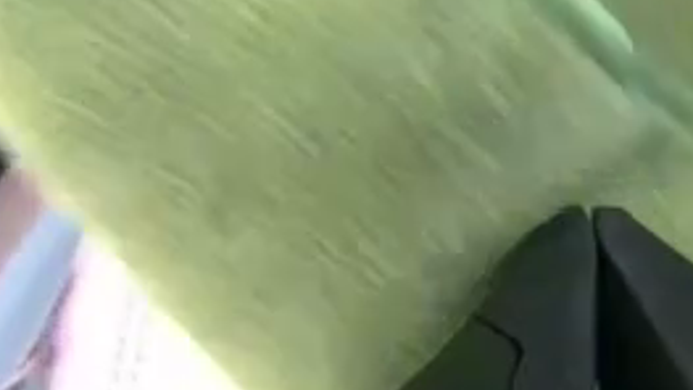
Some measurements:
- Tell me how far into the scene the spot at pixel [667, 367] sits, measured from the camera. Answer in a sentence.
- The spot at pixel [667, 367] sits 6.8 centimetres from the camera.
- Is the spot at pixel [83, 341] less than 14 centimetres away from where the picture was taken? Yes or no?
- No
- Does the gap between the lens and the spot at pixel [154, 367] exceed 25 centimetres? Yes or no?
- Yes
- Give me the range from the camera to the spot at pixel [662, 270]. Answer in a sentence.
- The estimated depth of the spot at pixel [662, 270] from the camera is 8.2 centimetres.
- Camera-to-spot at pixel [135, 351] range? Answer in a sentence.
- Looking through the camera, the spot at pixel [135, 351] is about 33.0 centimetres away.
- I need to know if the spot at pixel [454, 154] is closer than 20 centimetres to the camera. Yes or no?
- Yes
- What's the camera's distance to the spot at pixel [151, 14]? Answer in a sentence.
- The spot at pixel [151, 14] lies at roughly 9.6 centimetres from the camera.
